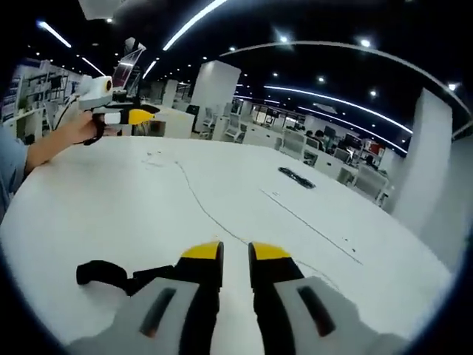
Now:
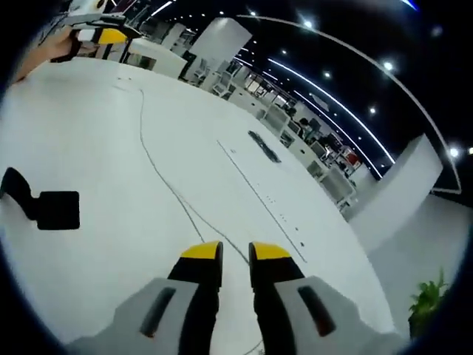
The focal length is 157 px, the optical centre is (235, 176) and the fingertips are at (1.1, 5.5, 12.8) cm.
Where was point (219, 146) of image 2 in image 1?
[263, 193]
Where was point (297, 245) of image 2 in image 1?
[349, 252]
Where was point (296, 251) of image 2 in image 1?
[350, 257]
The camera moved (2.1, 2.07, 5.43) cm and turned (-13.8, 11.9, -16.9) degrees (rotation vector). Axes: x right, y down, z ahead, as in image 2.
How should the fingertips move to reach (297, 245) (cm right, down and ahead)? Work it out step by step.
Match in image 1: (349, 252)
Lens distortion: too large to triangulate
Depth by eye: about 24.1 cm
Right of the camera: about 10.9 cm
Down from the camera: about 12.2 cm
From the fingertips = (right, down, depth) - fingertips = (10.9, 12.2, 24.1) - (1.1, 5.5, 12.8) = (9.8, 6.7, 11.3) cm
Between the fingers? no
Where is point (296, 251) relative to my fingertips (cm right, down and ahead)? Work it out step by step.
Match in image 1: (350, 257)
Lens distortion: too large to triangulate
Depth by eye: about 23.0 cm
Right of the camera: about 10.4 cm
Down from the camera: about 12.8 cm
From the fingertips = (right, down, depth) - fingertips = (10.4, 12.8, 23.0) - (1.1, 5.5, 12.8) = (9.3, 7.3, 10.2) cm
Between the fingers? no
